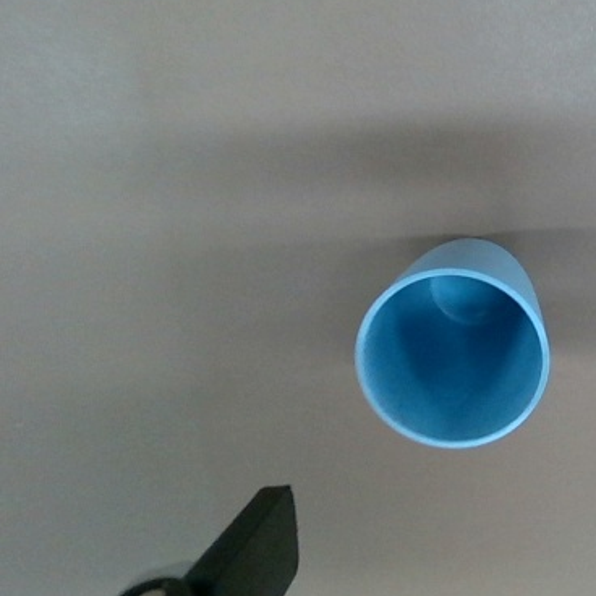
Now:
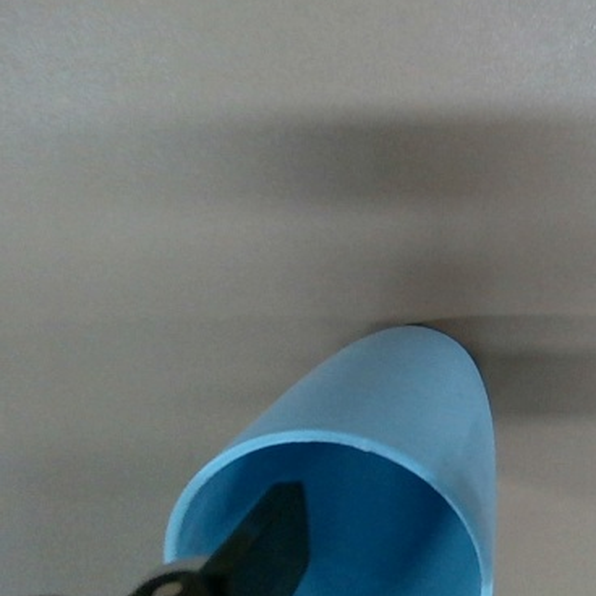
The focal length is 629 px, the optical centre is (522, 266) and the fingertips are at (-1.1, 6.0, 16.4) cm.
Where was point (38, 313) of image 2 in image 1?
[203, 244]
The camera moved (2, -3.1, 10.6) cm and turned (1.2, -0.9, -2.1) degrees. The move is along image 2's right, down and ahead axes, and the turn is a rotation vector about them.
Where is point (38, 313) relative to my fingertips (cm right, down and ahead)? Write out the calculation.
Same point in image 1: (203, 244)
Lens distortion: small
With the camera's turn undone = (203, 244) rotated by (-1.2, 0.9, 2.1) degrees = (216, 246)
Parallax in x = 216 - 38 = 178 px
Pixels from centre = 216 - 522 = -306 px
Depth = (focal length * move right - pixels from centre * move ahead) / parallax = (629 * 2 - (-306) * 10.6) / 178 = (1258 - (-3243.6)) / 178 = 4501.6 / 178 = 25.3 cm
Right of the camera: about -19.7 cm
Down from the camera: about 1.9 cm
From the fingertips = (right, down, depth) - fingertips = (-19.7, 1.9, 25.3) - (-1.1, 6.0, 16.4) = (-18.6, -4.1, 8.9) cm
Between the fingers? no
